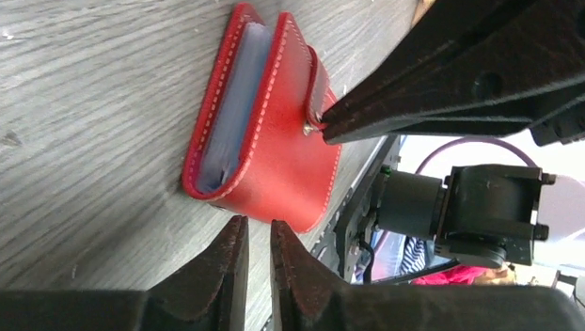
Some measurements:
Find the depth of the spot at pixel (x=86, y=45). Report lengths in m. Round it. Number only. 0.10
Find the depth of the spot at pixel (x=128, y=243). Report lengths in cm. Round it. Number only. 12
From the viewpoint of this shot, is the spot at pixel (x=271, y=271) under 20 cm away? Yes
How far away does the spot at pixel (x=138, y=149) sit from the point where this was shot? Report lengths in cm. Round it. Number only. 12
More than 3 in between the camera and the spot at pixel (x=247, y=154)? Yes
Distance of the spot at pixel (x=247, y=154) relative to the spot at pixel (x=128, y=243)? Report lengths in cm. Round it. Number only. 5
